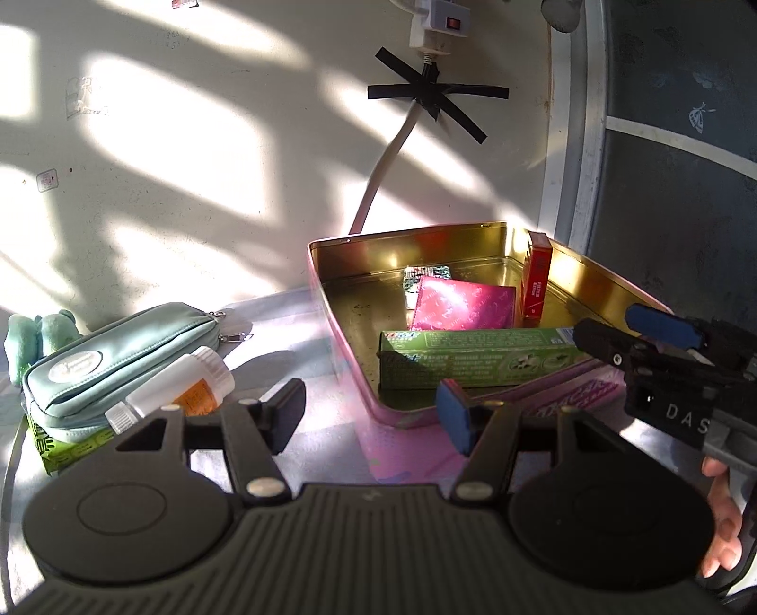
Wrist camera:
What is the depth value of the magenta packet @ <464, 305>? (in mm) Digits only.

332

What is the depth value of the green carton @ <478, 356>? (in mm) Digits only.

268

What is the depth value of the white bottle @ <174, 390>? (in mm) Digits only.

224

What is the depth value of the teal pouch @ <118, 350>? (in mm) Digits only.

259

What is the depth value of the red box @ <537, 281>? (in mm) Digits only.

355

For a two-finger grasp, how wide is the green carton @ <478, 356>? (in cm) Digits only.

4.7

